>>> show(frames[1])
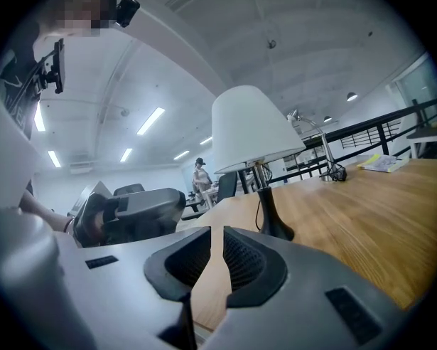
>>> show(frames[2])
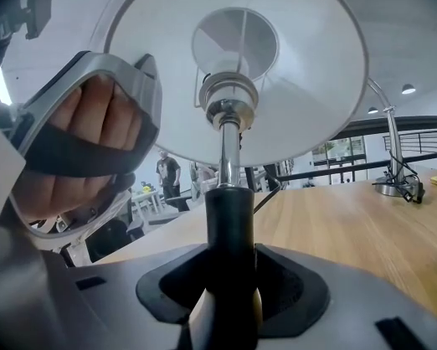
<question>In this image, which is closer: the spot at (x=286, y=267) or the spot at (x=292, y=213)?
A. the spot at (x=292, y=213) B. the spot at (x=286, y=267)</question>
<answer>B.</answer>
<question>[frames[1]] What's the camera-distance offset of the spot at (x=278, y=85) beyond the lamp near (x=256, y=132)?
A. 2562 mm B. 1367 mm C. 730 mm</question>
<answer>A.</answer>
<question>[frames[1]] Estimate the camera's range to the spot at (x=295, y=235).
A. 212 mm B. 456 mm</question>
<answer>A.</answer>
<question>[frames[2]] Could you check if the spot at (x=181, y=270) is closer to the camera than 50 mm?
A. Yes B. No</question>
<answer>B.</answer>
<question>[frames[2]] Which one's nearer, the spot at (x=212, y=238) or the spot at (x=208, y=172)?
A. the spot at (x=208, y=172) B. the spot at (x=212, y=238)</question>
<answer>B.</answer>
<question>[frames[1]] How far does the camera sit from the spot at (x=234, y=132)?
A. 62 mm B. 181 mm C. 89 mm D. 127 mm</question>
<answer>B.</answer>
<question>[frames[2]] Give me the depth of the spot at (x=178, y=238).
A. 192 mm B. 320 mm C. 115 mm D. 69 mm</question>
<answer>B.</answer>
